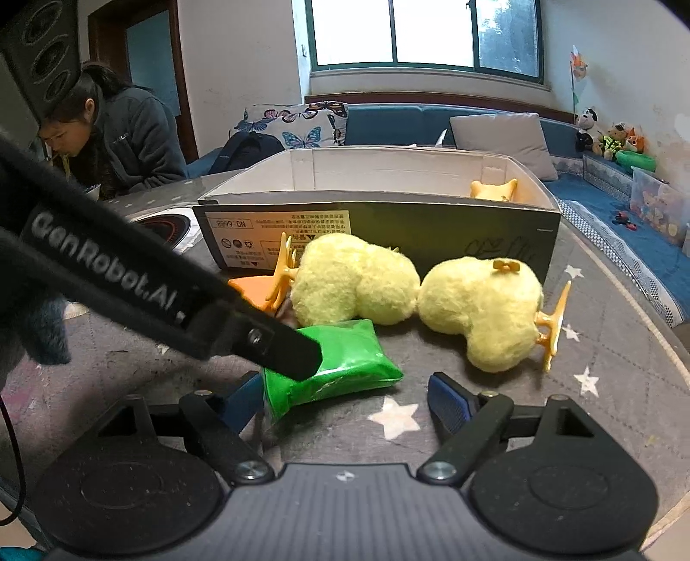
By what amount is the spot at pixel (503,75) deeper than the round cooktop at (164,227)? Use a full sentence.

Measured from the camera, the spot at pixel (503,75) sits behind the round cooktop at (164,227) by 1.593m.

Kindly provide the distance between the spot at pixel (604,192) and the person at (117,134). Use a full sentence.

Measured in 3D, the distance from the spot at pixel (604,192) to the person at (117,134) is 2.300m.

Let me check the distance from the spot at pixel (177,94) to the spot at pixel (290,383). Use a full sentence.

The distance of the spot at pixel (177,94) from the spot at pixel (290,383) is about 2.592m.

